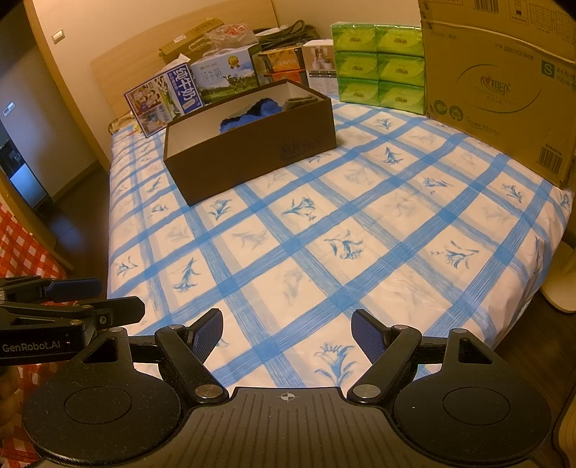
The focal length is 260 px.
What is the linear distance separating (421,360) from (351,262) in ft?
0.921

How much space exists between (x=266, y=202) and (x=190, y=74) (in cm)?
82.4

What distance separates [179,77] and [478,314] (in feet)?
3.858

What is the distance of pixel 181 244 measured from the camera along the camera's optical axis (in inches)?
17.95

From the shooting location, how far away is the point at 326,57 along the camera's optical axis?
0.666 meters

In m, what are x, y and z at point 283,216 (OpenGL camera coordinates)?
(-0.007, 0.054, -0.445)

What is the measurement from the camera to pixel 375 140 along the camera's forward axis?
54.1 centimetres

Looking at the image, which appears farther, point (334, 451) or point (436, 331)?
point (436, 331)

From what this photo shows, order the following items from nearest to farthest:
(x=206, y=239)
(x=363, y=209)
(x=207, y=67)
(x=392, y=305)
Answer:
(x=392, y=305) → (x=363, y=209) → (x=206, y=239) → (x=207, y=67)

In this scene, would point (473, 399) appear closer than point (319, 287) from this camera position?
Yes

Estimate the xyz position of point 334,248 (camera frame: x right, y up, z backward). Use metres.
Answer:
(0.067, 0.000, -0.380)

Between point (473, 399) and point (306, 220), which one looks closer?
point (473, 399)

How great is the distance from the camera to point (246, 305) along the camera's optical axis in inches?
13.83

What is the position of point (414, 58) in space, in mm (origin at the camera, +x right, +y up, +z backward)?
(316, 479, -494)

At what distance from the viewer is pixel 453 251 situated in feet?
1.075

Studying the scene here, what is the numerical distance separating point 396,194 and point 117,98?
1777 millimetres

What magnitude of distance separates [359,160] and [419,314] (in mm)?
334

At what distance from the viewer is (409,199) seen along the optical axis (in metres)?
0.408

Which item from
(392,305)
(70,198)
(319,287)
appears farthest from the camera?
(70,198)

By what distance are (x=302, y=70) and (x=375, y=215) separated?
70.3 cm

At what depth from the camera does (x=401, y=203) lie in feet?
1.336

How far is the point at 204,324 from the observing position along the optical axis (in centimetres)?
11.2

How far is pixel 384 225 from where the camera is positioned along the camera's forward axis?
0.387 meters
